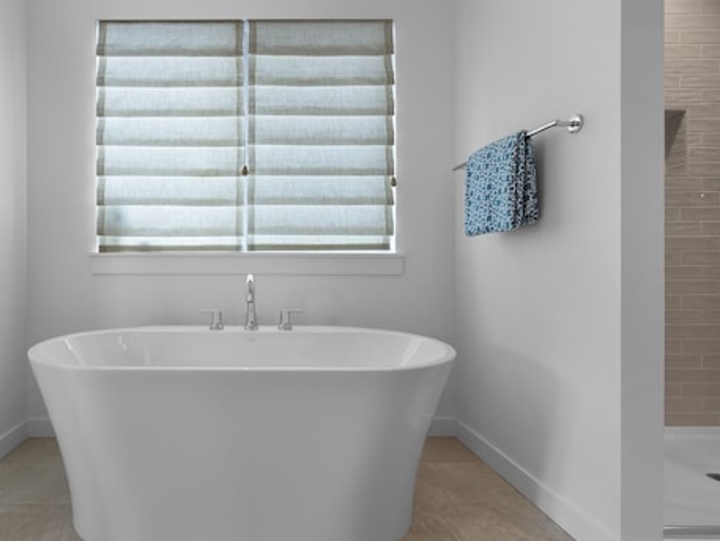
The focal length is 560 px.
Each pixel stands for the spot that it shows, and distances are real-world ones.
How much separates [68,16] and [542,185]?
103 inches

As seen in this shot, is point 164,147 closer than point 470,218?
No

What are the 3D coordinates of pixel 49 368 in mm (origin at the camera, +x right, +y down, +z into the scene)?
(-976, 307, 1712)

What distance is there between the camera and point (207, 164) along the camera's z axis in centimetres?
305

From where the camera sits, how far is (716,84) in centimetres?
263

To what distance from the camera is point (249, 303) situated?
2800 mm

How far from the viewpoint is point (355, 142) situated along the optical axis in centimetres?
312

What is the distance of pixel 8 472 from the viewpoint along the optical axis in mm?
2432

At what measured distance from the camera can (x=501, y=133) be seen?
101 inches

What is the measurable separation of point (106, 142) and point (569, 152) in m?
2.34

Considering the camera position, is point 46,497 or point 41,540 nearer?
point 41,540

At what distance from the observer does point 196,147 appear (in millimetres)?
3045

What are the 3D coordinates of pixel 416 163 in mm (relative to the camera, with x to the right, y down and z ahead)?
(308, -591, 3131)

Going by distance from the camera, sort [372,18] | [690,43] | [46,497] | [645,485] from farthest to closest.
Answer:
[372,18], [690,43], [46,497], [645,485]

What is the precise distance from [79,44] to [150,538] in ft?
8.34

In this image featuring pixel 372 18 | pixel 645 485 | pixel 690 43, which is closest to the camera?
pixel 645 485

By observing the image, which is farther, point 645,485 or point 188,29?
point 188,29

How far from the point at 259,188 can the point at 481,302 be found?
1.33m

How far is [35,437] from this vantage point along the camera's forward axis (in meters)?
2.93

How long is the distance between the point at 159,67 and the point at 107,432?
2114 millimetres

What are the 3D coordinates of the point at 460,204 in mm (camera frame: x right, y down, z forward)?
(535, -355, 3062)

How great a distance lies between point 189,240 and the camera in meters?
3.06

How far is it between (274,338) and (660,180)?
1753mm
